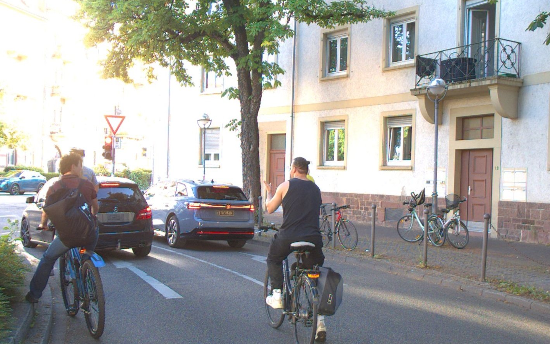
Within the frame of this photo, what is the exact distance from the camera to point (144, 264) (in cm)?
1129

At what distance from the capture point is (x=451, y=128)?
18070 millimetres

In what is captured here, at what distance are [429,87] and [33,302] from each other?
13.5 metres

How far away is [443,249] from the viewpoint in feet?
45.2

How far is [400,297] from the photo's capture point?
8674 mm

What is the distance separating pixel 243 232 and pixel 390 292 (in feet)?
18.3

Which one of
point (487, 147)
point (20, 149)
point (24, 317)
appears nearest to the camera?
point (24, 317)

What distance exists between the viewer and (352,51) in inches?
850

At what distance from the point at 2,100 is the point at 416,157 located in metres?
39.9

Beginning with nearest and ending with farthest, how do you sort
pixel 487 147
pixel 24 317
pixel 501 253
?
pixel 24 317
pixel 501 253
pixel 487 147

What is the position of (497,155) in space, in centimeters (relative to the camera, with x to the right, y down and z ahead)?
(594, -41, 1664)

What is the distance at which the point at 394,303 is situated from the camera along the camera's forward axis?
319 inches

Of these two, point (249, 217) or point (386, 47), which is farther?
point (386, 47)

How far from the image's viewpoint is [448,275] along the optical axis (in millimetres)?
10528

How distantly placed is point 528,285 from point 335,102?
13449 mm

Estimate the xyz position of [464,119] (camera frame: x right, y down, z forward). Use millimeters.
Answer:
(5463, -1434, 17993)

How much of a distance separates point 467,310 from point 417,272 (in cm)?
307

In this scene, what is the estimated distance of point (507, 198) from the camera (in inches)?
643

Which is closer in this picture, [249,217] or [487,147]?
[249,217]

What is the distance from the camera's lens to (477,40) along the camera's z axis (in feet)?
60.4

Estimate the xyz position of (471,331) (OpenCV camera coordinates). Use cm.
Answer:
(213, 165, 674)

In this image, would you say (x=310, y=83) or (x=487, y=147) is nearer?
(x=487, y=147)

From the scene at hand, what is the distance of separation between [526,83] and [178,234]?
30.9ft
